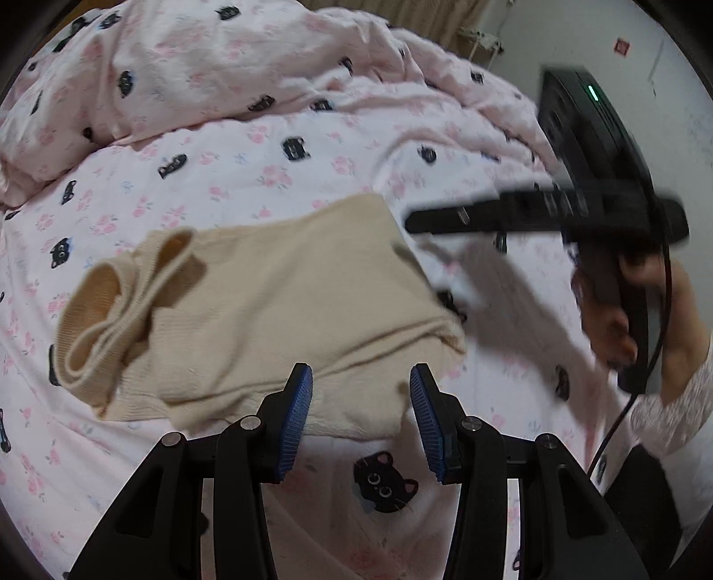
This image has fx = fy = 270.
Guess how far the spot at column 480, row 243 is from the lens. 25.0 centimeters
The spot at column 280, row 356 or the spot at column 380, row 141: which one is farther away from the camera? The spot at column 380, row 141
So how far away from us is the spot at column 352, row 106 in this picture? 27.7 centimeters
Say which is nearer to the lens: the spot at column 547, row 333 or the spot at column 426, row 353. The spot at column 426, row 353
Under 15 centimeters from the camera, the spot at column 339, row 190? No
